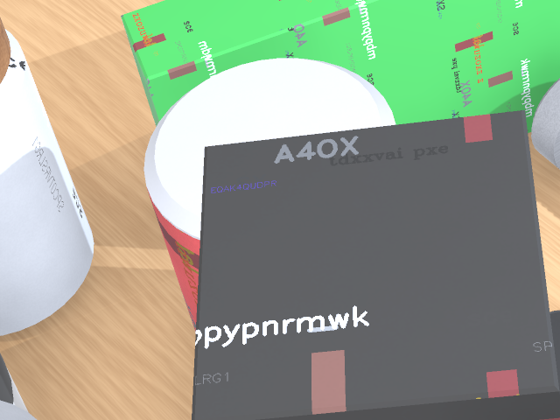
The scene depth at the surface at x=49, y=97 is 69.1 centimeters.
A string stretched from the surface at x=3, y=95 to the surface at x=41, y=122 would measure 2.6 centimeters.
Seen from the camera, the surface at x=40, y=44 lies at a depth of 71.3 centimeters.
Relative to the camera, the surface at x=72, y=299 sits at a depth of 61.9 centimeters.
The camera's distance to the surface at x=144, y=306 comes out to 61.1 centimeters.
Taking depth into account, the surface at x=72, y=299 and the surface at x=229, y=226 are 26.6 centimeters apart.
As for the surface at x=3, y=95 and the surface at x=229, y=226, the farther away is the surface at x=3, y=95.
The camera sees the surface at x=41, y=122 at a depth of 57.3 centimeters.
